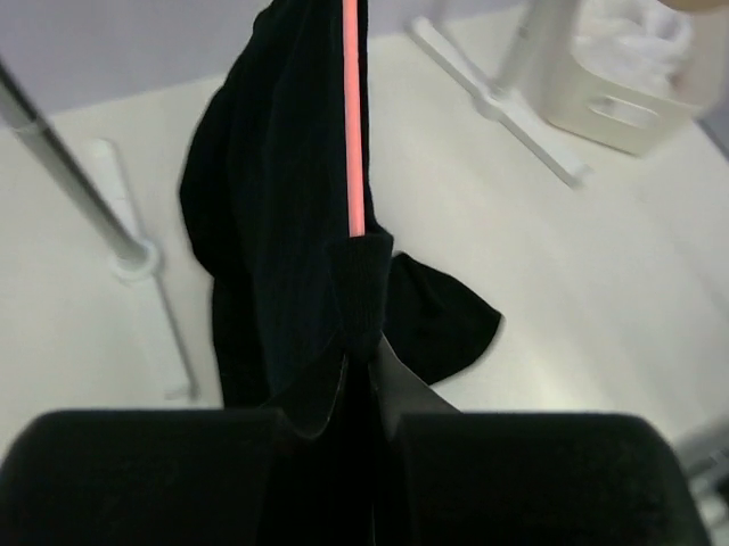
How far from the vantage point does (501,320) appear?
55.0 centimetres

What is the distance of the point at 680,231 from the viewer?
62.3 cm

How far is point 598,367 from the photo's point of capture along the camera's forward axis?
539 millimetres

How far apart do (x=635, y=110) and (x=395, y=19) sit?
1.240 ft

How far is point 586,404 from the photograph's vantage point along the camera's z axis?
0.521 meters

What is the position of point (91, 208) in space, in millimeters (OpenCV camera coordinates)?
(-253, -63, 405)

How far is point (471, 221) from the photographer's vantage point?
1.970 ft

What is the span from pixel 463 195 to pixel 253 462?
614 millimetres

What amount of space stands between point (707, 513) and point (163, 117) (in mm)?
834

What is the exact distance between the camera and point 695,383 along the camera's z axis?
542 mm

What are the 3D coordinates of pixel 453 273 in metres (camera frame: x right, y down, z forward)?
(0.112, -0.005, 0.569)

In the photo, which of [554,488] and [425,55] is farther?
[425,55]

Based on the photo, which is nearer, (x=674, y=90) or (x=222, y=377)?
(x=222, y=377)

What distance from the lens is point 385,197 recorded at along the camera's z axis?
1.979 feet

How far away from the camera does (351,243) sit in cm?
12.5

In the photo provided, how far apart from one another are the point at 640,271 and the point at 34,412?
2.463 feet

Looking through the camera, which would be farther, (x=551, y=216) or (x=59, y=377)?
(x=551, y=216)
